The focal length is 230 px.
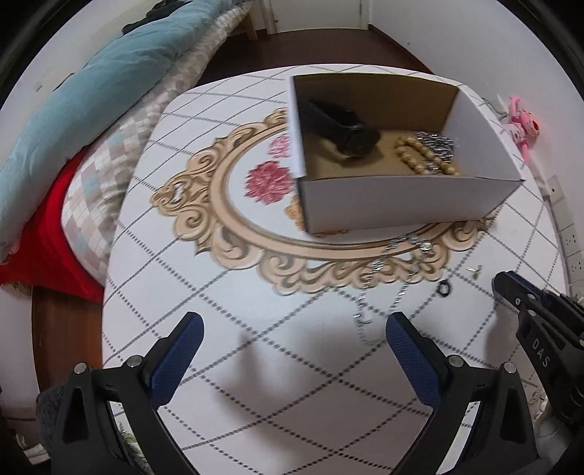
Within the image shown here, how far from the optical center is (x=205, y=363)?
5.93 inches

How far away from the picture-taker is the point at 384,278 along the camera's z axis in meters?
0.16

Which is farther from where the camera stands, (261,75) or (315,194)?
(261,75)

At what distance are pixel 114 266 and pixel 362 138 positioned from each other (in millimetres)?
280

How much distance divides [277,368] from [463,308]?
0.510 ft

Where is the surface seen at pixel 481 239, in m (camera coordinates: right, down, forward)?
(0.176, -0.008, 0.155)

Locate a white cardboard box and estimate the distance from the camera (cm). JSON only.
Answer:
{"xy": [401, 197], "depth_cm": 12.7}

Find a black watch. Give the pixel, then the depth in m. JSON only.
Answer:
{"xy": [343, 128], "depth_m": 0.157}

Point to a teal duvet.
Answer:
(91, 91)

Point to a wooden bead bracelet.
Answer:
[419,156]

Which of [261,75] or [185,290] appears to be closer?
[185,290]

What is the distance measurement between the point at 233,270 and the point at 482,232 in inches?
9.07

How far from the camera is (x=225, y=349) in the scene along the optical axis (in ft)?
0.50

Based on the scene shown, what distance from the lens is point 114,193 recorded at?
0.24m

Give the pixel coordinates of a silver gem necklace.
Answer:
(397, 263)

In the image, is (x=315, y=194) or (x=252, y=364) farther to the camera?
(x=252, y=364)

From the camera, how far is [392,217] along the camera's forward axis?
154mm

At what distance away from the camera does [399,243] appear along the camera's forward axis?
0.17 m

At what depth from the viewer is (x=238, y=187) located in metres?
0.20

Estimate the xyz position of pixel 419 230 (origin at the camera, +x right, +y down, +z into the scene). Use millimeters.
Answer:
(105, -15, 166)

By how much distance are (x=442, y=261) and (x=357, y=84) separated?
0.556 ft

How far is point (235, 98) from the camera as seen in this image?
254 millimetres
